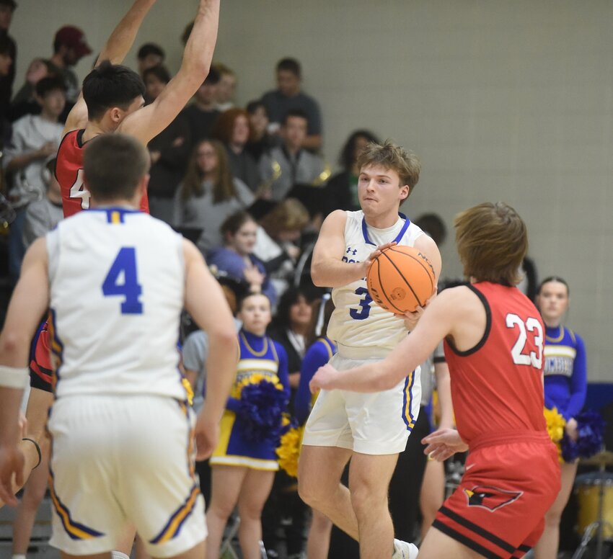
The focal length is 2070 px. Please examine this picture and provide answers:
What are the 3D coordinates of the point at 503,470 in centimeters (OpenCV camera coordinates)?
(76, 74, 803)

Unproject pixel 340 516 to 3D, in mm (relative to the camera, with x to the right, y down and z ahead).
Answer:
(178, 1229, 10752)

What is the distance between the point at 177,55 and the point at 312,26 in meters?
1.65

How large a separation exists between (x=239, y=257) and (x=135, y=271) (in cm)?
1118

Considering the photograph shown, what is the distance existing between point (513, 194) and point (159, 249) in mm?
15886

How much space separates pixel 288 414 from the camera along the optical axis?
14.7 meters

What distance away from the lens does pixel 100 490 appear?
7.19 metres

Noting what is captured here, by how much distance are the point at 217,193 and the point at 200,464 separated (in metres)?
4.54

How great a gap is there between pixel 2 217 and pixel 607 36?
7.44m

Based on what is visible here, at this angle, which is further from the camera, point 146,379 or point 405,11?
point 405,11

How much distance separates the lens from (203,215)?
19.8 metres

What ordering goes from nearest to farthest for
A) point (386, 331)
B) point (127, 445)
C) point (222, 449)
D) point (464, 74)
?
point (127, 445) < point (386, 331) < point (222, 449) < point (464, 74)

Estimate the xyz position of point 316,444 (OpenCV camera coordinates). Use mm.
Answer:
(50, 848, 10612)

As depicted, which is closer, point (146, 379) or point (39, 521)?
point (146, 379)

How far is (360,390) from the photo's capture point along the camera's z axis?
8302 mm

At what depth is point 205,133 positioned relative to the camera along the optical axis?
2143cm

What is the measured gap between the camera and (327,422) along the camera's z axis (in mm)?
10628

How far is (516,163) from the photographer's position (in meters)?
23.0

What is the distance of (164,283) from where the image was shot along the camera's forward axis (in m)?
7.30

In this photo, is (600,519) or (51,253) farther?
(600,519)

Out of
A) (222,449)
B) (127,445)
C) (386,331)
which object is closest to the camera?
(127,445)

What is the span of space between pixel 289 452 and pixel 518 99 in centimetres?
959

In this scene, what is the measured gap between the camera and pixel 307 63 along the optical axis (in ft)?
78.9
